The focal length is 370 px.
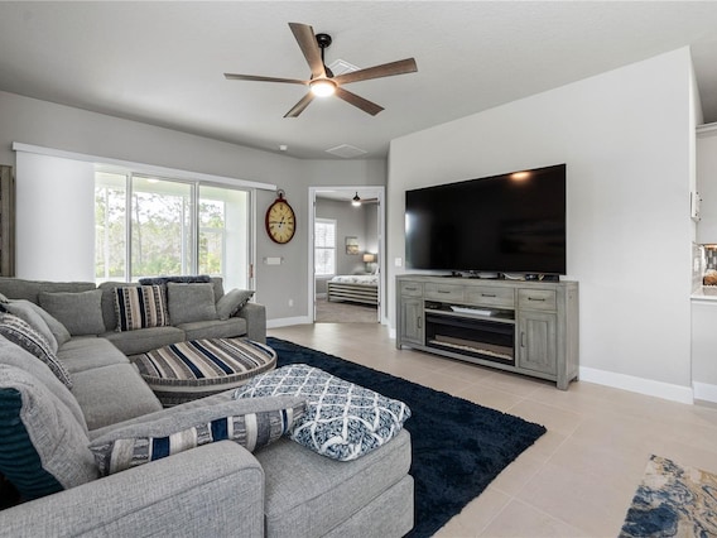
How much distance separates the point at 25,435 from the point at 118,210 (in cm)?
434

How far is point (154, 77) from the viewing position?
10.7ft

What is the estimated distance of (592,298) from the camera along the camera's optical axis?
11.2 ft

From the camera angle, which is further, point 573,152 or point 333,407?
point 573,152

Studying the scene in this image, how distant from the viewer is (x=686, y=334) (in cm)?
297

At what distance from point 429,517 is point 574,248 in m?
2.83

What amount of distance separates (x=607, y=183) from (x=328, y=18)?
2675 mm

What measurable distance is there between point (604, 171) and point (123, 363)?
13.3 feet

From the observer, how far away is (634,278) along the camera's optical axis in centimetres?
319

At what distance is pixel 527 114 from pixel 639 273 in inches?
71.6

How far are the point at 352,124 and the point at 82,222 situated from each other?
3.28 metres

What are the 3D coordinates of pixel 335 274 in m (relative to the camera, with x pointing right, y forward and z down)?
(-0.68, 10.39, 0.16)

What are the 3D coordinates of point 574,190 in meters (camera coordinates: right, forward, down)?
(1.98, 3.51, -0.73)

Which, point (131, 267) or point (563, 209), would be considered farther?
point (131, 267)

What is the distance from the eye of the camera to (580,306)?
3.48m

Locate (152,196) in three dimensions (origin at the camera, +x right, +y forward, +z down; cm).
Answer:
(-263, 459, -92)

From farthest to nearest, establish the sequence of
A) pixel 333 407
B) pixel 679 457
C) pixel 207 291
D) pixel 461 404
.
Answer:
pixel 207 291, pixel 461 404, pixel 679 457, pixel 333 407

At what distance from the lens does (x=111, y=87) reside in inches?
135

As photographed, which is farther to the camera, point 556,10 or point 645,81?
point 645,81

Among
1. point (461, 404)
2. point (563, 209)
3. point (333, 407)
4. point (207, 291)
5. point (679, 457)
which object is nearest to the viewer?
point (333, 407)

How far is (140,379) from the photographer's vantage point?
204 centimetres

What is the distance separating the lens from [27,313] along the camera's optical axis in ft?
6.93

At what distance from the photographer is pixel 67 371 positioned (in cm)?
192
